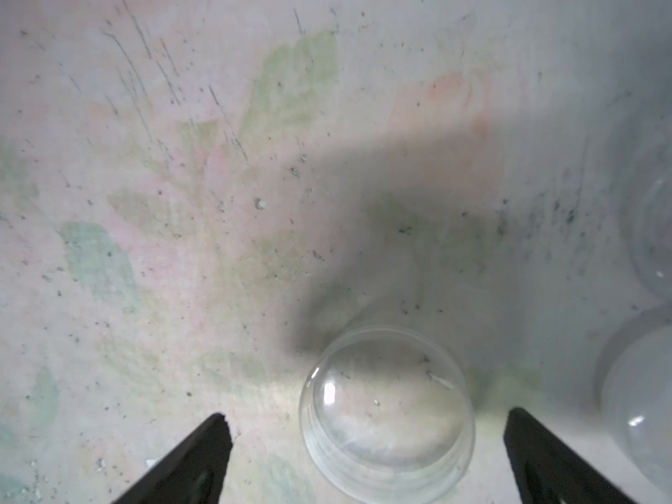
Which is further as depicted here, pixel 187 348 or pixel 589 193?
pixel 187 348

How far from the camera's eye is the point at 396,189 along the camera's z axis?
0.350 feet

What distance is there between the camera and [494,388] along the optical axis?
0.341ft

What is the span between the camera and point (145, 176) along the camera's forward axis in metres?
0.13

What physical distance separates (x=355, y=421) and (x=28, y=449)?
18.7 centimetres

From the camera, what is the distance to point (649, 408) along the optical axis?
0.09 m

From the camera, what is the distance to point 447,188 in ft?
0.34

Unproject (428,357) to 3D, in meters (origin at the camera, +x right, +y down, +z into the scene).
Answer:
(0.037, 0.039, 0.109)

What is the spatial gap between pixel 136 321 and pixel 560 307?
182 mm

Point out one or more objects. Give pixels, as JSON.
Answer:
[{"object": "clear domed lid", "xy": [387, 410]}]

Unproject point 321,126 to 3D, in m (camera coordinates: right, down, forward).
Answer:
(-0.005, -0.045, 0.112)

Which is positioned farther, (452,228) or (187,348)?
(187,348)

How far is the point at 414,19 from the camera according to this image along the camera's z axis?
0.10 meters

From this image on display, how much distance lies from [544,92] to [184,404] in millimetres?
190

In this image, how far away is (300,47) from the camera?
0.11 meters

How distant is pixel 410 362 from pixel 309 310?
46 millimetres

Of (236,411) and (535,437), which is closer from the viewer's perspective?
(535,437)

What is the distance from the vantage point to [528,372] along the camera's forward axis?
0.330 feet
